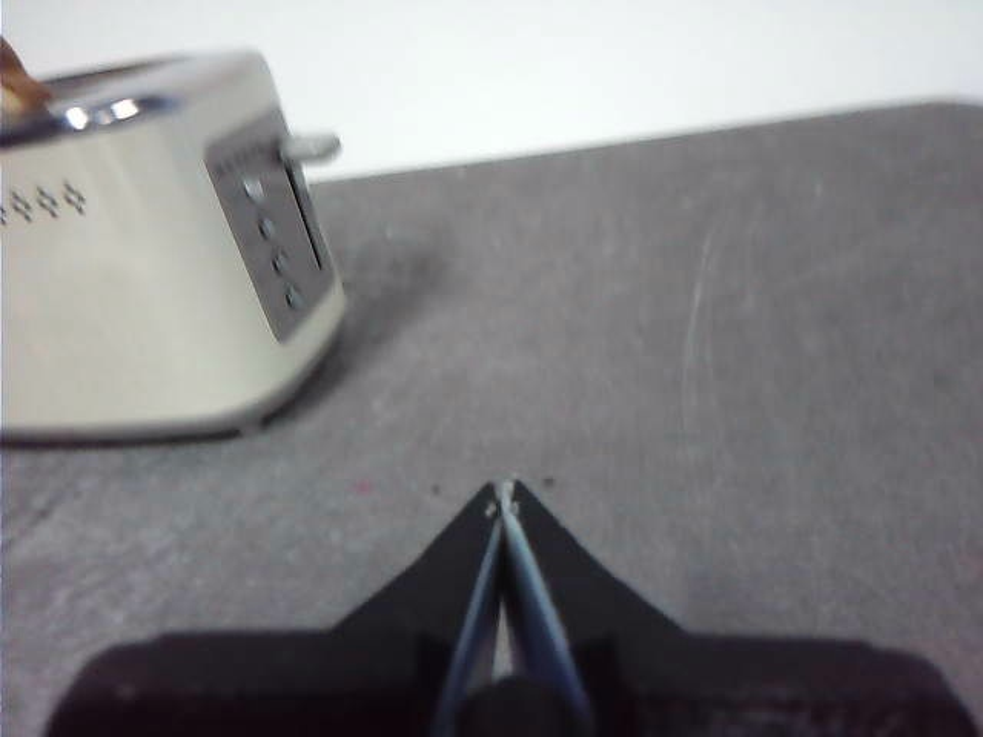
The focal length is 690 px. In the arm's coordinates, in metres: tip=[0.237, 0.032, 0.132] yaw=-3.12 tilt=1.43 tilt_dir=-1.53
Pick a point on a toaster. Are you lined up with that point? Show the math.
Toaster: at (175, 298)
Going straight down, the gripper lands: below the image
Gap right in the image ~ -0.161 m
Gap up in the image ~ 0.210 m
Image right, in the arm's axes = (cos(yaw), sin(yaw)) = (cos(-3.12), sin(-3.12)) = (-1.000, -0.022)
Image up, in the arm's axes = (-sin(yaw), cos(yaw)) = (0.022, -1.000)
Move = gap right * image right + gap up * image up = -0.161 * (-1.000, -0.022) + 0.210 * (0.022, -1.000) = (0.166, -0.206) m
New position = tip + move = (0.237, 0.032) + (0.166, -0.206) = (0.403, -0.174) m
Distance to move = sqrt(0.166**2 + (-0.206)**2) = 0.265 m
Lined up (within 0.02 m)? 0.265 >= 0.02, so no
